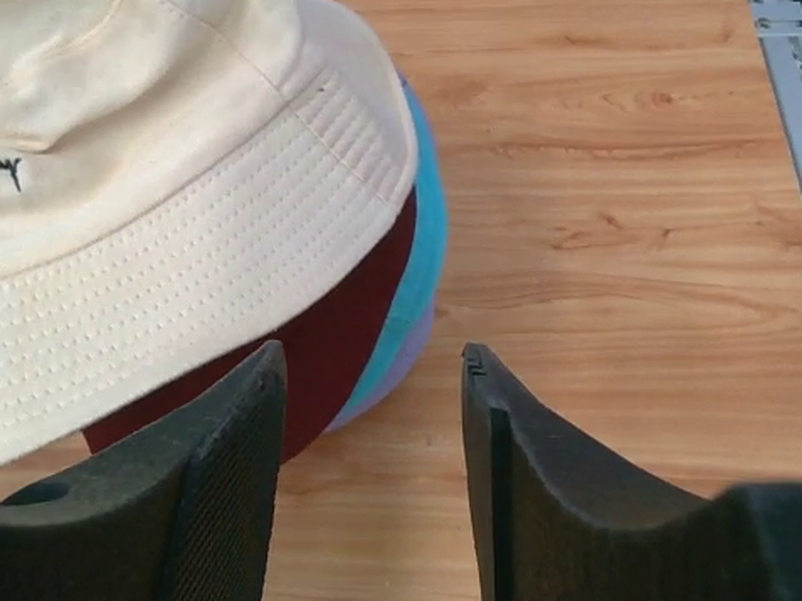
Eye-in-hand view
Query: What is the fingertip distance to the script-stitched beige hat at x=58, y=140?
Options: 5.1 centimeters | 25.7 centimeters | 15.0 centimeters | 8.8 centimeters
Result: 15.0 centimeters
